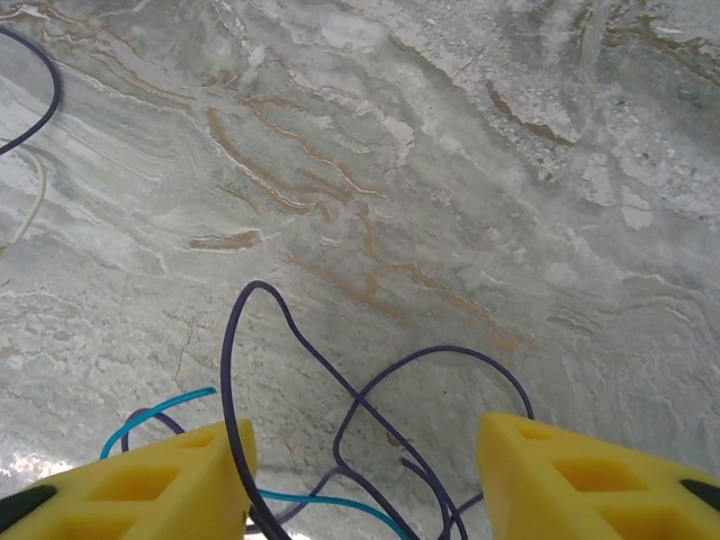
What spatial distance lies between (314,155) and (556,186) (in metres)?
0.089

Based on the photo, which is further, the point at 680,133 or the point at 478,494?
the point at 680,133

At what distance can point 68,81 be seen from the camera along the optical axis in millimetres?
159

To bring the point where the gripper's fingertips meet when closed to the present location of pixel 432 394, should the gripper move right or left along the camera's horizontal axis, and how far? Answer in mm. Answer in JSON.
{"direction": "right", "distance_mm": 23}

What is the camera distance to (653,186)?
0.531 ft

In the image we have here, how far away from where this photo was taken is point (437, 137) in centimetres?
16.1

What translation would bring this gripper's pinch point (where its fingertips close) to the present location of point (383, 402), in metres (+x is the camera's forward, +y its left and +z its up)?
(0.054, -0.006, -0.009)

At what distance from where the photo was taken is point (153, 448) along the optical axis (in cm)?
7.7

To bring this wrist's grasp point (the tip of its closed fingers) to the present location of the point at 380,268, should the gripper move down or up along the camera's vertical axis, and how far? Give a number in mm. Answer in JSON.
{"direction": "up", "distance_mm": 36}

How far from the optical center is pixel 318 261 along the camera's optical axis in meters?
0.153

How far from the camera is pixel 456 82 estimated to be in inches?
6.49

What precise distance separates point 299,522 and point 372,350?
0.196 feet

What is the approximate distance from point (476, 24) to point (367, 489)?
17.4 cm

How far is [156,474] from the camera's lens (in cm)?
7.2

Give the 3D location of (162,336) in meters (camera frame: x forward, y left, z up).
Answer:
(0.147, 0.067, -0.022)

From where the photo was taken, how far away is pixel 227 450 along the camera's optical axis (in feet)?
0.255

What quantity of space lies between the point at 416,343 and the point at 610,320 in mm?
69

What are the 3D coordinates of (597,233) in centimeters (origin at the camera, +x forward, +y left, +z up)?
(15.8, -8.6, 1.3)

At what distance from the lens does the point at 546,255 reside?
6.16 inches

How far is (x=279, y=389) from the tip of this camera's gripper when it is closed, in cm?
6.0

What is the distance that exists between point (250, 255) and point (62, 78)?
0.097 metres

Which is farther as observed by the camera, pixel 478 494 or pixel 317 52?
pixel 317 52

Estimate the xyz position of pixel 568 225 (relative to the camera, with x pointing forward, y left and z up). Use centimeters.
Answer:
(15.8, -7.5, 1.6)

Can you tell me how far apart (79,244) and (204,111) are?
0.210 ft
